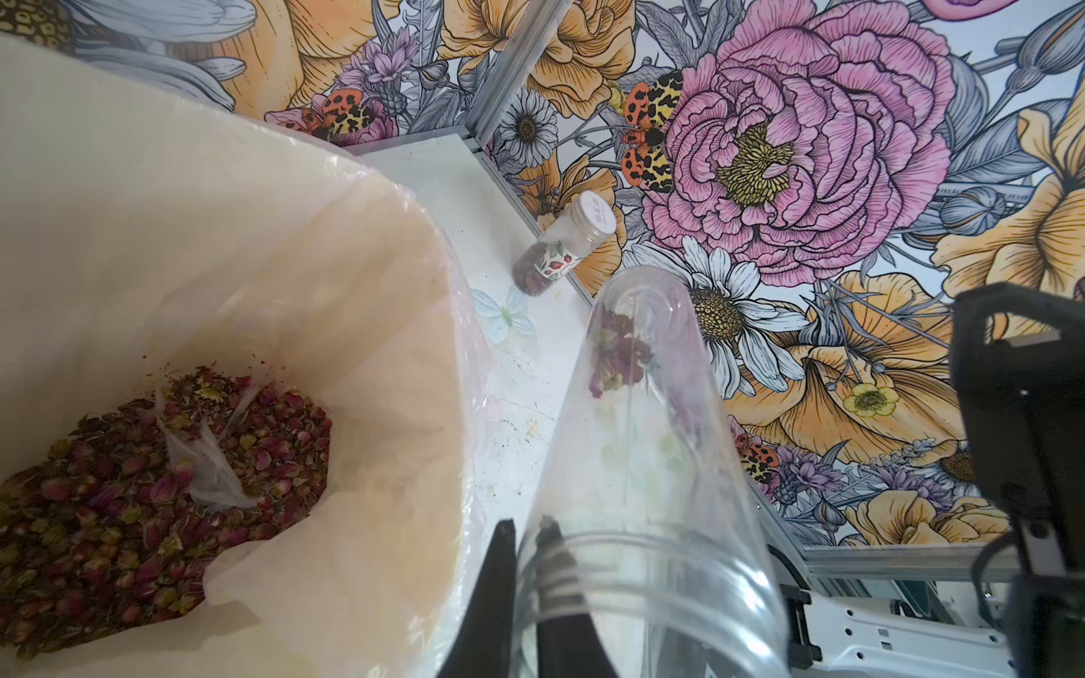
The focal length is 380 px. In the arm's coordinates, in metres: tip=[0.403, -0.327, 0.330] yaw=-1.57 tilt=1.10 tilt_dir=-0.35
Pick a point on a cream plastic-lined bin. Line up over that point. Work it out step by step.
Cream plastic-lined bin: at (409, 304)
Where the gripper would land: (438, 549)
Gap right in the picture ≈ -0.020 m
Gap up in the picture ≈ 0.104 m
Picture right, in the arm's axes = (cos(yaw), sin(yaw)) = (cos(-1.57), sin(-1.57)) = (0.001, -1.000)
Picture up, in the arm's axes = (-sin(yaw), cos(yaw)) = (1.000, 0.001)
Move = gap right × picture right + gap up × picture up = -0.020 × (0.001, -1.000) + 0.104 × (1.000, 0.001) = (0.104, 0.020) m
New position = tip + move = (0.403, -0.327) + (0.104, 0.020) = (0.507, -0.307) m
Distance to move = √(0.104² + 0.020²) = 0.106 m
Lined up already (within 0.02 m)? 0.106 ≥ 0.02, so no
